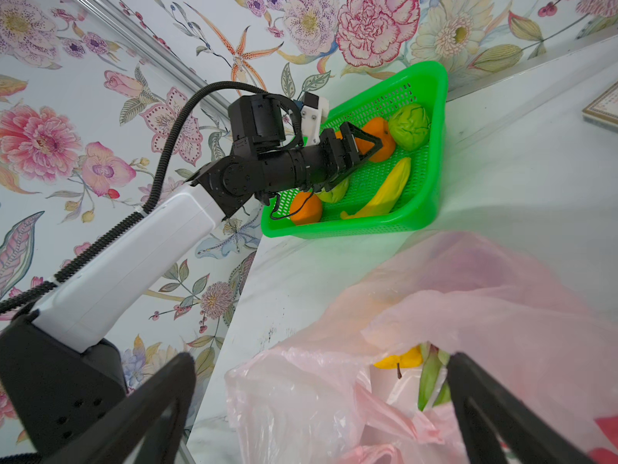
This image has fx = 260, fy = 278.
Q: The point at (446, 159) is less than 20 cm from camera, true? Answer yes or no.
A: No.
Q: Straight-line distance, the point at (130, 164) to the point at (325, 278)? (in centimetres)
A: Looks like 50.2 cm.
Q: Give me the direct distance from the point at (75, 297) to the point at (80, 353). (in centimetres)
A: 4.6 cm or so.
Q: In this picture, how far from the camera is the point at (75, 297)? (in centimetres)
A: About 23.3 cm from the camera.
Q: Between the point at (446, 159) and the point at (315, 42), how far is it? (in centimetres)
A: It comes to 32.8 cm.
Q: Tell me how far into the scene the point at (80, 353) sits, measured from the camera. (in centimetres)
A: 23.3 cm or so.
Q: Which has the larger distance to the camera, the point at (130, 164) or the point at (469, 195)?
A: The point at (130, 164) is deeper.
